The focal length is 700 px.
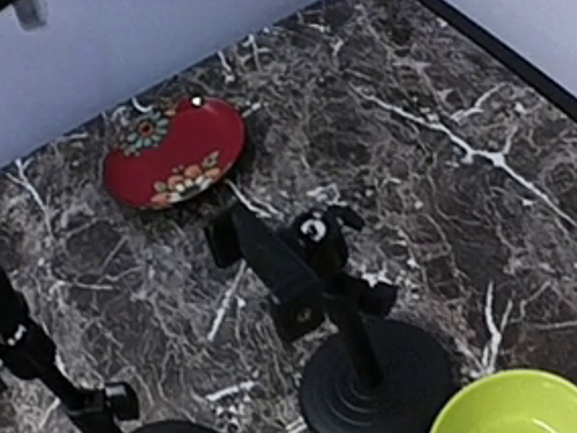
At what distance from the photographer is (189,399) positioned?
0.538 meters

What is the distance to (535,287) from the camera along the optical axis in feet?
1.697

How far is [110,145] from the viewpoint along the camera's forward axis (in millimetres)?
770

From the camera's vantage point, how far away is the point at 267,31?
83.0 cm

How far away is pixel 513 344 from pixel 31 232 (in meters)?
0.495

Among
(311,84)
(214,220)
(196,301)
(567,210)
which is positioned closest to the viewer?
(214,220)

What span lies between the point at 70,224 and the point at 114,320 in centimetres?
14.5

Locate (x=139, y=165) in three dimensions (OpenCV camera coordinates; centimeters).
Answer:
(-15.7, -5.2, 72.0)

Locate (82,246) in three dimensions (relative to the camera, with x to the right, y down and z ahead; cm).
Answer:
(-20.6, 3.3, 67.8)

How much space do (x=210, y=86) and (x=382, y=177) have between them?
10.38 inches

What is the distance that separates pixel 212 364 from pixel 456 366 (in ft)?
0.630

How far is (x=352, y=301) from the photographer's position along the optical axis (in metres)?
0.383

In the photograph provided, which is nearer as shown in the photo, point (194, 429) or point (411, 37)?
point (194, 429)

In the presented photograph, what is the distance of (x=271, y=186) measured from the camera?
662 mm

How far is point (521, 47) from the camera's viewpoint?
701 millimetres

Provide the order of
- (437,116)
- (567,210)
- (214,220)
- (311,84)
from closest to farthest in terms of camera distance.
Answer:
(214,220), (567,210), (437,116), (311,84)

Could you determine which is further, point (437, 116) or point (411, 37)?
point (411, 37)

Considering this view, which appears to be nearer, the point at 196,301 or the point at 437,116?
the point at 196,301

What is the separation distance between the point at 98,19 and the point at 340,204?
0.387m

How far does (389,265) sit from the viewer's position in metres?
0.571

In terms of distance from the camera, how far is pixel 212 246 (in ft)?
1.184

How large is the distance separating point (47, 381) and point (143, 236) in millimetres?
319

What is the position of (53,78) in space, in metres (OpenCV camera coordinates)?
(-0.288, -0.166, 0.810)
